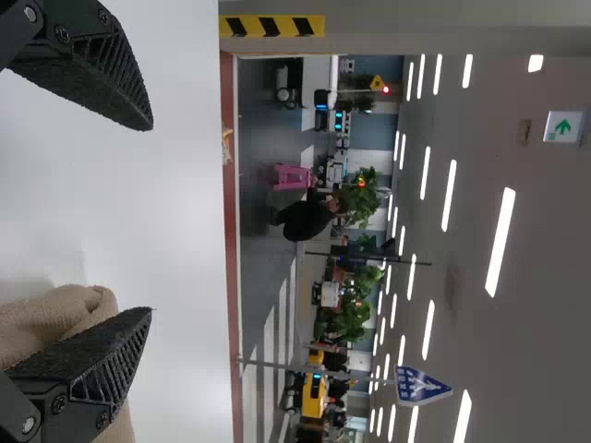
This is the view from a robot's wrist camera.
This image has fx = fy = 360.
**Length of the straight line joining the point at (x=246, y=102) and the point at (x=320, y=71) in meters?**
1.34m

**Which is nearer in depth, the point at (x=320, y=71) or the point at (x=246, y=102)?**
the point at (x=246, y=102)

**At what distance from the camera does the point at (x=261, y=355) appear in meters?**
4.73m

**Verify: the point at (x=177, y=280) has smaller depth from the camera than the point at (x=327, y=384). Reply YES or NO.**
YES

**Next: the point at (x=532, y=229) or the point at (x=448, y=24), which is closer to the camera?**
the point at (x=448, y=24)

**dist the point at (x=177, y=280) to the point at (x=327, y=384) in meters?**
8.09m

